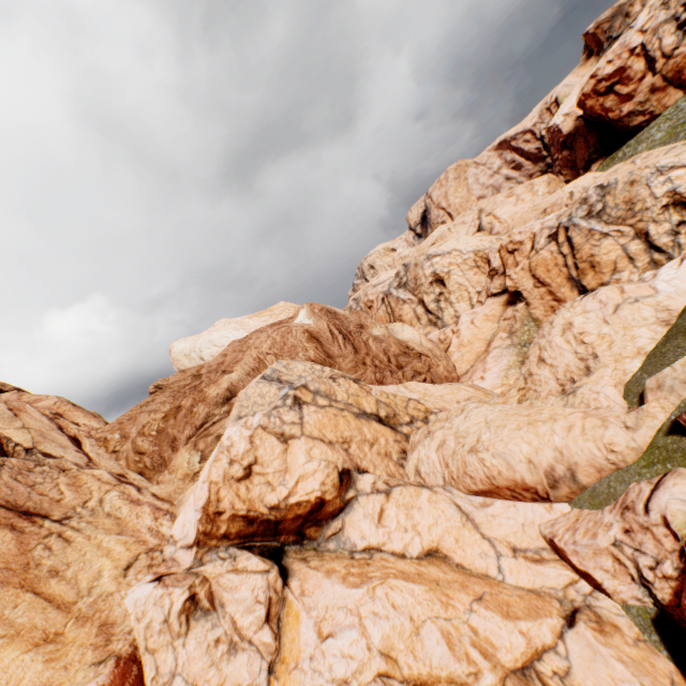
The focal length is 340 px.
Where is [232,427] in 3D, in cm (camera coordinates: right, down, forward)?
(-425, 322, 1314)

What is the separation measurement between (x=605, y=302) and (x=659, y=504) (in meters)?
6.64

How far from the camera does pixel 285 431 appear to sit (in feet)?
39.9

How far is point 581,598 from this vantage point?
7.14 m

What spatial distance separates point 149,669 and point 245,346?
14.4 meters

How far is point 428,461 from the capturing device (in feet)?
39.5

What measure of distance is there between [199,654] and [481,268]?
4409 cm

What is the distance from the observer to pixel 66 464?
1327cm

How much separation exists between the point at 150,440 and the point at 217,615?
1073 cm

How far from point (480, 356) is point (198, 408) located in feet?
75.2

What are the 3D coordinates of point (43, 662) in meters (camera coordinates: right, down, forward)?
(-6.26, 6.69, 7.17)

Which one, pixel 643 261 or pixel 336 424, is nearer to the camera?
pixel 336 424

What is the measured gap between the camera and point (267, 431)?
12109 mm

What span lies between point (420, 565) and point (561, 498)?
4001 mm

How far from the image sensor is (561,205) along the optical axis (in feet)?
124

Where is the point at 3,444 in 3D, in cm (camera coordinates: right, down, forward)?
(-1296, 387, 1310)

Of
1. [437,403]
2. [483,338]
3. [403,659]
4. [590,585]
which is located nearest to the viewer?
[403,659]

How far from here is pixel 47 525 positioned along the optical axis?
1004cm

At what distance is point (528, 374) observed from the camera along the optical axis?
11.9m

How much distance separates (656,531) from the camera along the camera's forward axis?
639 cm

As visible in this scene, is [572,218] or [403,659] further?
[572,218]

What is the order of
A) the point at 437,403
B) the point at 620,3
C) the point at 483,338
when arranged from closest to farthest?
1. the point at 437,403
2. the point at 483,338
3. the point at 620,3

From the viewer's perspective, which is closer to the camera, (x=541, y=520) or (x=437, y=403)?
(x=541, y=520)
